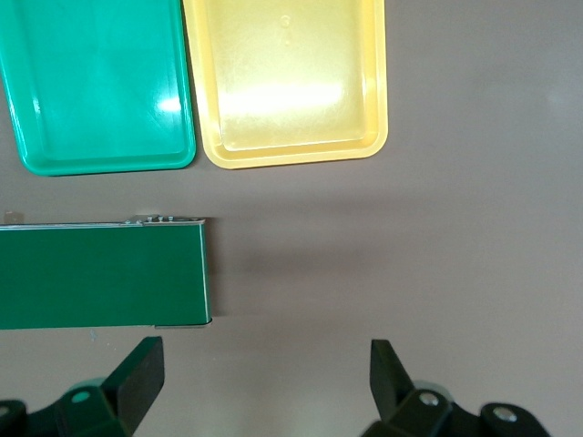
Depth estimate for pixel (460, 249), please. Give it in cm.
57.1 centimeters
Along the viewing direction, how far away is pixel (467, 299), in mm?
591 millimeters
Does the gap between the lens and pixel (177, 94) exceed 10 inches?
yes
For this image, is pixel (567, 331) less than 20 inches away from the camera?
no
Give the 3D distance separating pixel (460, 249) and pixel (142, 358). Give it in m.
0.550 meters
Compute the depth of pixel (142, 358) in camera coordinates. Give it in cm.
12.9 centimeters
